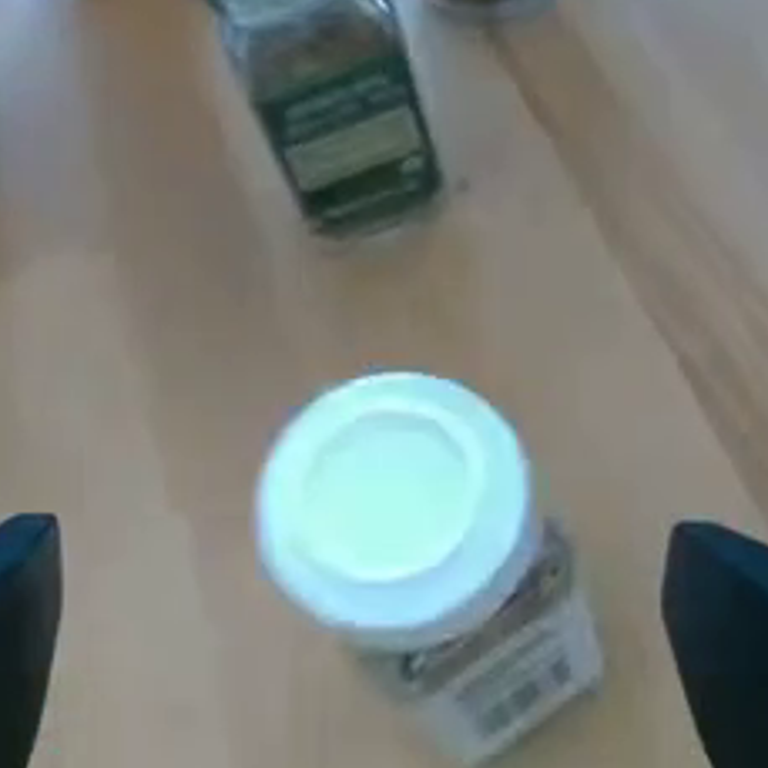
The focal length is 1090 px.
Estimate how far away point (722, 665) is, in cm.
9.4
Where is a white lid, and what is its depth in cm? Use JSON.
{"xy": [394, 494], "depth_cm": 17.6}
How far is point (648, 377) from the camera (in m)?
0.285
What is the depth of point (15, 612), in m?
0.092
